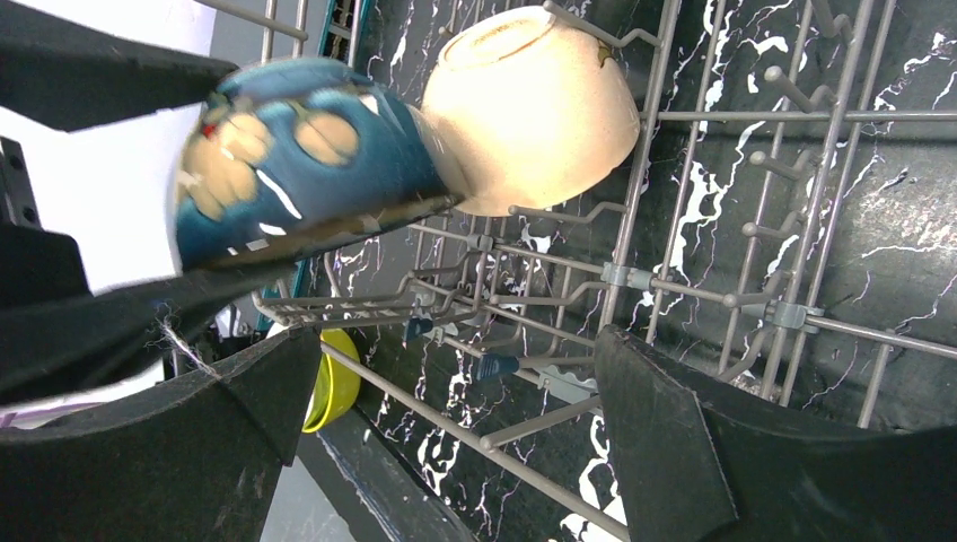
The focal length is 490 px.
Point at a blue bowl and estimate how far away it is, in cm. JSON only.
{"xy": [317, 166], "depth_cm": 15.5}
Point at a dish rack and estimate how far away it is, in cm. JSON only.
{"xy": [782, 304], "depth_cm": 21.6}
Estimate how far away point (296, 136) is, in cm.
15.5
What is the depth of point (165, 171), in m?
0.720
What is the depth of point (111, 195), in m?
0.693
